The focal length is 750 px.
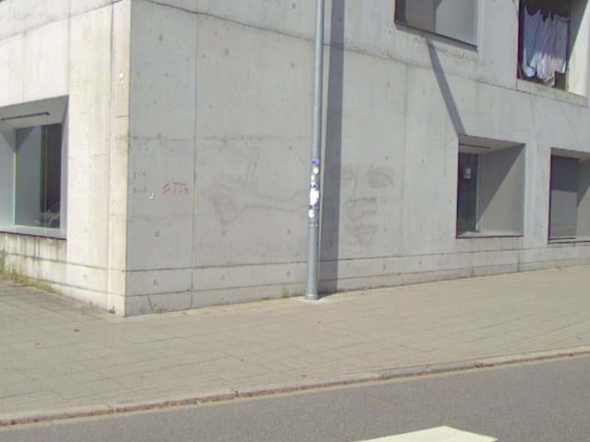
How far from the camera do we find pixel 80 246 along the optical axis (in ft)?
32.2

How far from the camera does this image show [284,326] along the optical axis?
904cm

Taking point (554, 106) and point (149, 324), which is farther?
point (554, 106)

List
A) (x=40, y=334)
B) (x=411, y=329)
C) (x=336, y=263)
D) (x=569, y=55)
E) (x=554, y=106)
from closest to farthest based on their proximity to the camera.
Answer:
(x=40, y=334) < (x=411, y=329) < (x=336, y=263) < (x=554, y=106) < (x=569, y=55)

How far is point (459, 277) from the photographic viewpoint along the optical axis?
14.7 metres

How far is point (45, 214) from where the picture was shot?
43.1 ft

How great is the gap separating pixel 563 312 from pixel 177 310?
18.1 ft

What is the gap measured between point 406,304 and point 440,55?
201 inches

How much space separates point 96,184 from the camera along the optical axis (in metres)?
9.51

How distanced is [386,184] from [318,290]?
265 centimetres

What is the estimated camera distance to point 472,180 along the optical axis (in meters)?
17.6

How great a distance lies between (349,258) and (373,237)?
709mm

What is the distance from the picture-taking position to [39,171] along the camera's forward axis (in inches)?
526

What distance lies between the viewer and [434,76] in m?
13.9

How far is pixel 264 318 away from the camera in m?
9.40

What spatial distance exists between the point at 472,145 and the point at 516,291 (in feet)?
12.5

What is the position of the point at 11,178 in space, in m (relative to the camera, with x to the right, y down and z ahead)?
(-4.78, -0.68, 12.15)

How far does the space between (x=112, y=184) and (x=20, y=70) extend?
3.10 m

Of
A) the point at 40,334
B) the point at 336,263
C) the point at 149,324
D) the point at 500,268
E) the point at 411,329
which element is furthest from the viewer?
the point at 500,268

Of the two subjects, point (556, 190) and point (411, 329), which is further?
point (556, 190)

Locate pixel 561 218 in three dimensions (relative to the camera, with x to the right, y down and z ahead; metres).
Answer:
(5.94, -0.05, 17.52)

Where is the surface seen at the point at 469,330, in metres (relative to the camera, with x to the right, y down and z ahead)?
(2.14, 1.32, 9.60)

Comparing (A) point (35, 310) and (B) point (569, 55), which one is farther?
(B) point (569, 55)
